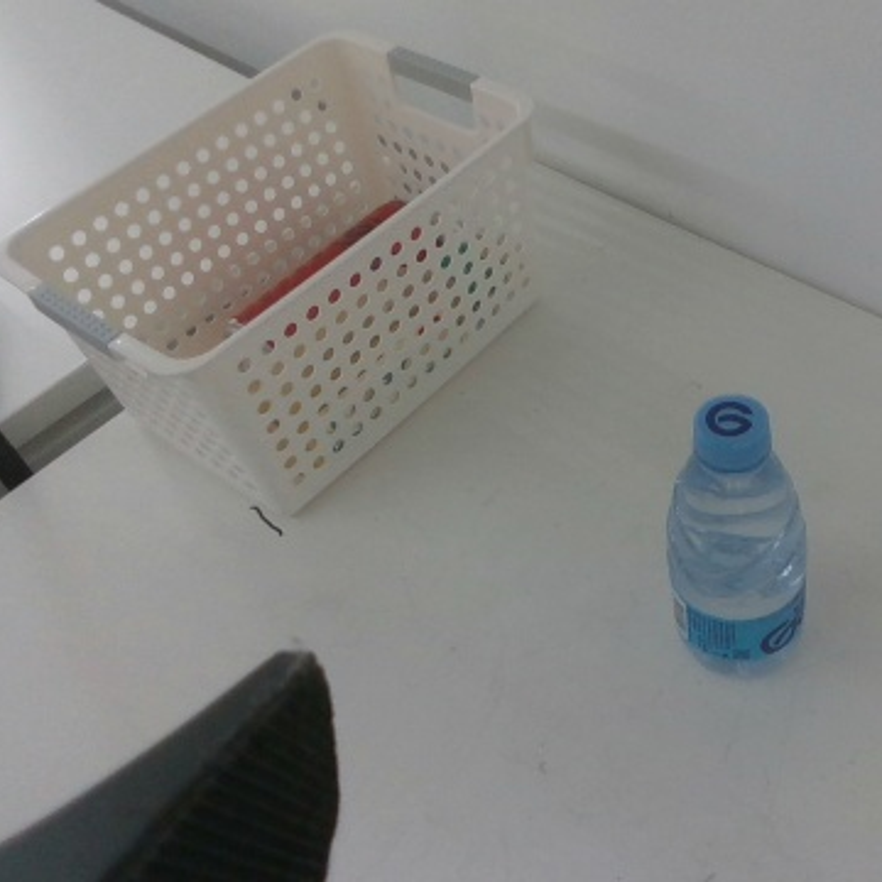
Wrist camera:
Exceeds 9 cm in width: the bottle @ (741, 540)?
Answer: No
